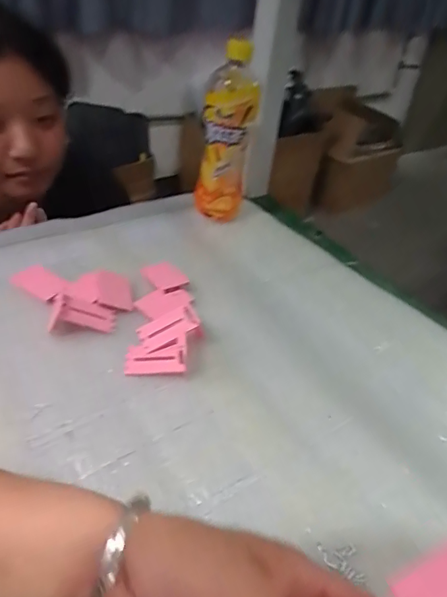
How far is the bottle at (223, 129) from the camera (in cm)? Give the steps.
Opposite edges: (241, 36), (216, 220)
True size ≈ 24.6 cm
Size in pixels = √((241 − 216)² + (220 − 36)²) = 186 px
Focal length ≈ 470 px
Distance from the camera = focal length × true size / size in pixels = 470 × 24.6 / 186 = 62.2 cm
